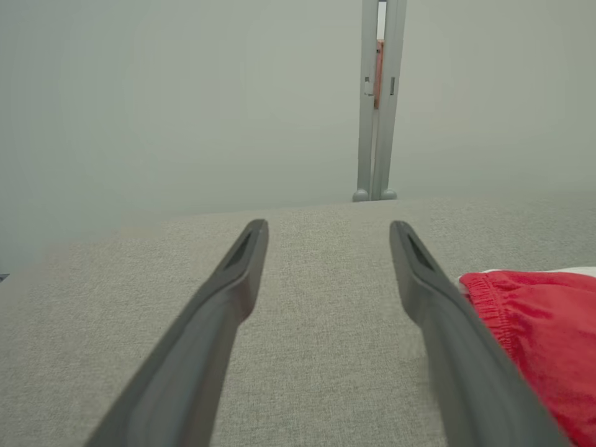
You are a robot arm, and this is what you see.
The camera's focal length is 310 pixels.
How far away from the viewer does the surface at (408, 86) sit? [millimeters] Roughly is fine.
617 mm
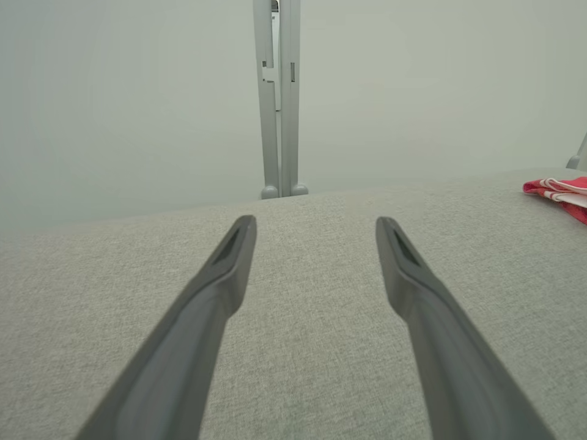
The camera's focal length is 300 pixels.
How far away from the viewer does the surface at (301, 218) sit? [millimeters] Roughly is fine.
334 mm
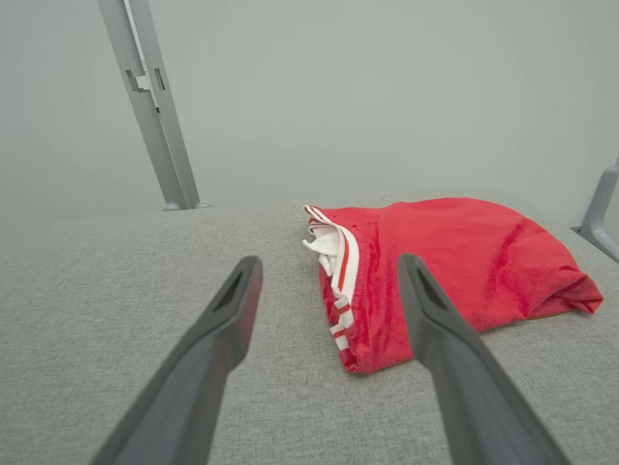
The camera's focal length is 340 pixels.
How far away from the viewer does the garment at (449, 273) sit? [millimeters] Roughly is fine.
239 mm
